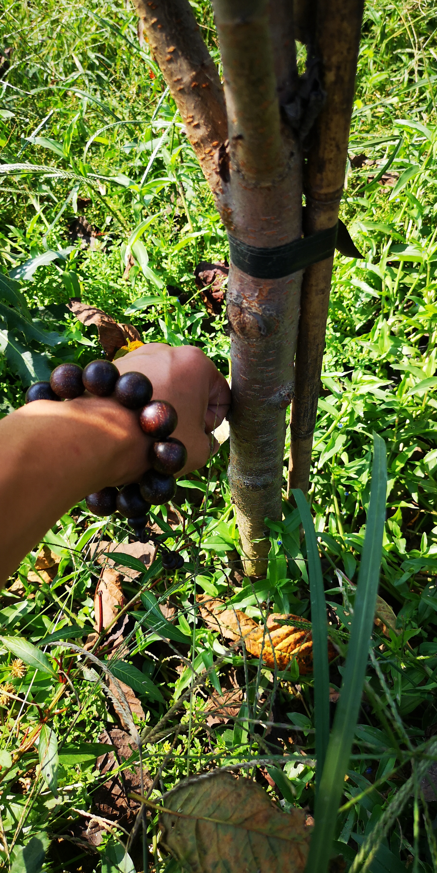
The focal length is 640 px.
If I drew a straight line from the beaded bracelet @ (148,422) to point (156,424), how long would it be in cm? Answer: About 0.5 centimeters.
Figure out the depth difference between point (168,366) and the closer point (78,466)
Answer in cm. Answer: About 7.4 centimeters.
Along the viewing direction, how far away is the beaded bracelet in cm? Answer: About 33.9 centimeters.
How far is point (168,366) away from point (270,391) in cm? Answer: About 6.3 centimeters.
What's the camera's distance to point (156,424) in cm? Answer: About 33.8 centimeters.
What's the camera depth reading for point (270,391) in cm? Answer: About 38.4 centimeters.
